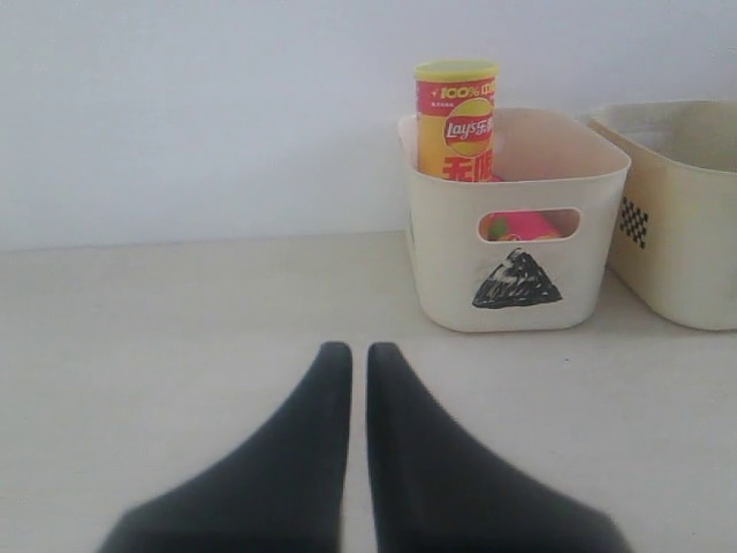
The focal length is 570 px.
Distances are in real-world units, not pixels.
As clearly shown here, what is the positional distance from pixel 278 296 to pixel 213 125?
0.214 metres

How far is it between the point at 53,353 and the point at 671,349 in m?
0.525

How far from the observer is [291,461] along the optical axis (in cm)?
7.0

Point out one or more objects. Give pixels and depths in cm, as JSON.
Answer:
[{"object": "table", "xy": [174, 324], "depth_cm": 53.6}, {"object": "triangle bin", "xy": [438, 278], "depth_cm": 47.6}]

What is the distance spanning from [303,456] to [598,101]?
2.159 ft

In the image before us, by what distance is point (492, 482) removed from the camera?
0.065m

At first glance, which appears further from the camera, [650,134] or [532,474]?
[650,134]

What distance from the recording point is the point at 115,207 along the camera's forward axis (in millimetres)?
681

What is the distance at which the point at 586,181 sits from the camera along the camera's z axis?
1.358 feet

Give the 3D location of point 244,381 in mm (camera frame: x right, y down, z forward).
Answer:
(-97, 104, 451)

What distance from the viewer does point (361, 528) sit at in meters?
0.326

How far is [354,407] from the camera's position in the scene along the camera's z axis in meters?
0.421

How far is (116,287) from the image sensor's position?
2.003 feet

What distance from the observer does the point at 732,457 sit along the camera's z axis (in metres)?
0.358

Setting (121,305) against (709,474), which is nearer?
(709,474)

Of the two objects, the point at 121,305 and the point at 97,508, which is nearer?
the point at 97,508

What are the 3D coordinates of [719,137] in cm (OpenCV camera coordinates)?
(38.1, -12.2, 61.9)

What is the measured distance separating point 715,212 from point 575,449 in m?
0.212
